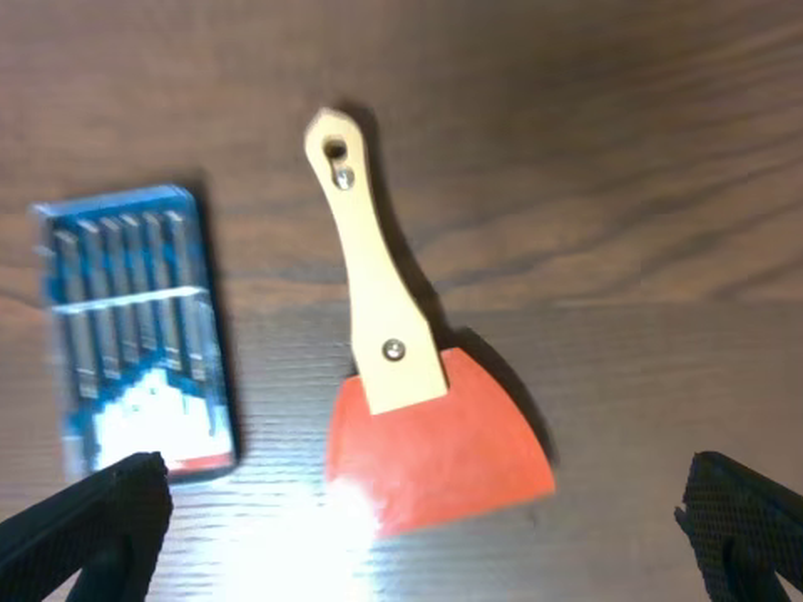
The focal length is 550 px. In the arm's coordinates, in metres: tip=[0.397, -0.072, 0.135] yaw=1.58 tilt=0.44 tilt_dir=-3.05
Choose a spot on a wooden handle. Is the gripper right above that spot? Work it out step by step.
Wooden handle: at (395, 352)
Spot straight below the gripper: (434, 387)
Error right in the image ≈ -0.017 m
Error up in the image ≈ 0.014 m
Image right, in the arm's axes = (cos(yaw), sin(yaw)) = (cos(1.58), sin(1.58)) = (-0.009, 1.000)
Image up, in the arm's axes = (-sin(yaw), cos(yaw)) = (-1.000, -0.009)
Move = error right · image right + error up · image up = -0.017 · (-0.009, 1.000) + 0.014 · (-1.000, -0.009) = (-0.014, -0.017) m
Target = tip + move = (0.397, -0.072) + (-0.014, -0.017) = (0.383, -0.089) m
Distance to move = √((-0.014)² + (-0.017)²) = 0.022 m
Lined up (within 0.02 m)? 0.022 ≥ 0.02, so no
